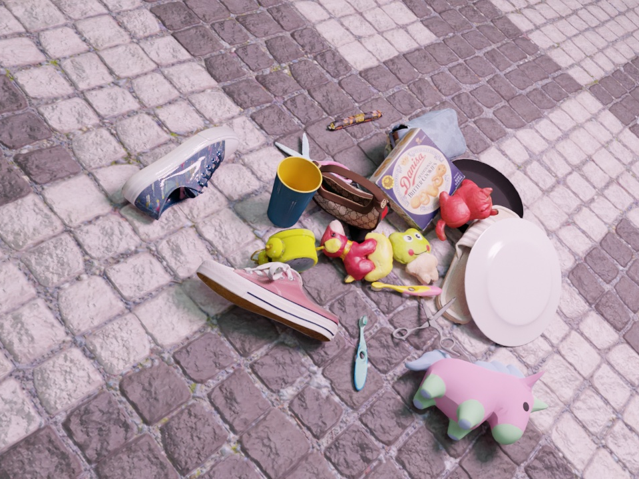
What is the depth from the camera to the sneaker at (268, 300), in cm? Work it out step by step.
Opposite edges: (200, 263), (338, 323)
Actual size parallel to the image plane ~ 23.8 cm
Size in pixels = sqrt((338 - 200)**2 + (323 - 263)**2) = 150 px
Focal length ~ 610 px
Distance from the camera = focal length * actual size / size in pixels = 610 * 23.8 / 150 = 96.8 cm
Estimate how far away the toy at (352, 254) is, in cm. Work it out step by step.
Opposite edges: (321, 249), (392, 249)
Actual size parallel to the image plane ~ 12.7 cm
Size in pixels = 392 - 321 = 71 px
Distance from the camera = focal length * actual size / size in pixels = 610 * 12.7 / 71 = 109.1 cm
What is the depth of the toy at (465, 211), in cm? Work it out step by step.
Opposite edges: (435, 228), (492, 201)
Actual size parallel to the image plane ~ 12.1 cm
Size in pixels = sqrt((492 - 435)**2 + (228 - 201)**2) = 63 px
Distance from the camera = focal length * actual size / size in pixels = 610 * 12.1 / 63 = 117.2 cm
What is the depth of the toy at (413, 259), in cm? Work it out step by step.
Opposite edges: (403, 231), (428, 284)
Actual size parallel to the image plane ~ 11.1 cm
Size in pixels = sqrt((428 - 403)**2 + (284 - 231)**2) = 59 px
Distance from the camera = focal length * actual size / size in pixels = 610 * 11.1 / 59 = 114.8 cm
